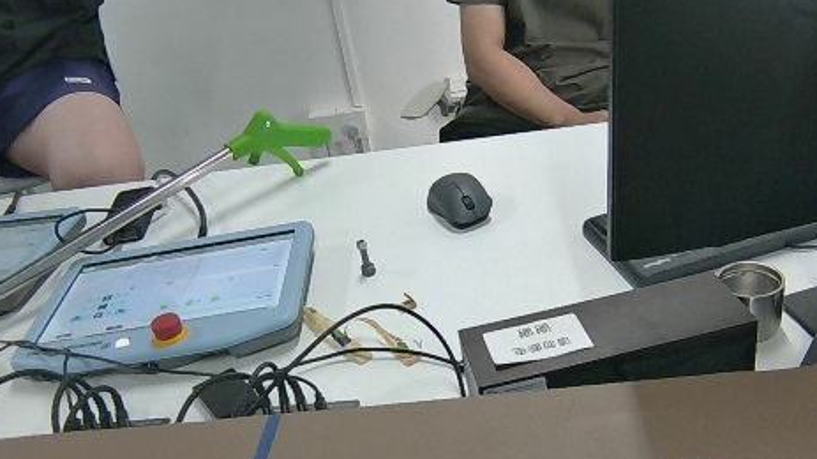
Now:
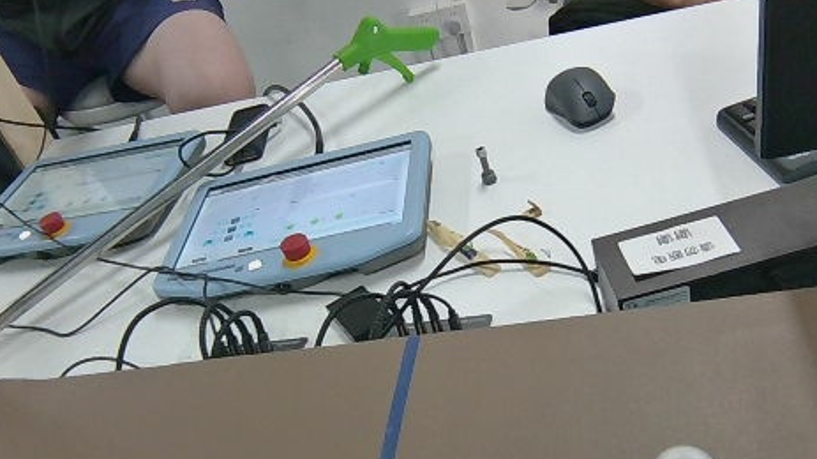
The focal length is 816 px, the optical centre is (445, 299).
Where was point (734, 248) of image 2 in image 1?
[588, 343]
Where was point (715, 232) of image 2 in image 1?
[572, 328]
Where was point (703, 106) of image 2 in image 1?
[571, 216]
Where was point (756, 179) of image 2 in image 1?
[613, 282]
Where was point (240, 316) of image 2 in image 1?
[99, 392]
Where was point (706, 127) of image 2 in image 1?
[573, 235]
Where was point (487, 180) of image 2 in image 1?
[366, 272]
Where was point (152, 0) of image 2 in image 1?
[46, 80]
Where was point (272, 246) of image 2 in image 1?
[142, 324]
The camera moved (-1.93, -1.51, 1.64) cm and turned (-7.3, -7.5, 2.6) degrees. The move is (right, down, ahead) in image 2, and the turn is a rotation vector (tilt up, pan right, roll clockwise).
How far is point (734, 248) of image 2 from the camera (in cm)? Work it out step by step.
Match in image 1: (588, 343)
Lens distortion: small
With the camera's turn undone = (588, 343) rotated by (7.3, 7.5, -2.6) degrees = (701, 229)
Disparity in x = 701 - 734 = -33 px
Pixels from centre = 701 - 445 = 256 px
Depth = (focal length * move right - pixels from centre * move ahead) / disparity = (816 * (-1.93) - 256 * 1.64) / (-33) = (-1574.88 - 419.84) / (-33) = -1994.72 / (-33) = 60.4 cm
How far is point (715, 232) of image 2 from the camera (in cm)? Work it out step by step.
Match in image 1: (572, 328)
Lens distortion: small
With the camera's turn undone = (572, 328) rotated by (7.3, 7.5, -2.6) degrees = (684, 215)
Disparity in x = 684 - 715 = -31 px
Pixels from centre = 684 - 445 = 239 px
Depth = (focal length * move right - pixels from centre * move ahead) / disparity = (816 * (-1.93) - 239 * 1.64) / (-31) = (-1574.88 - 391.96) / (-31) = -1966.84 / (-31) = 63.4 cm
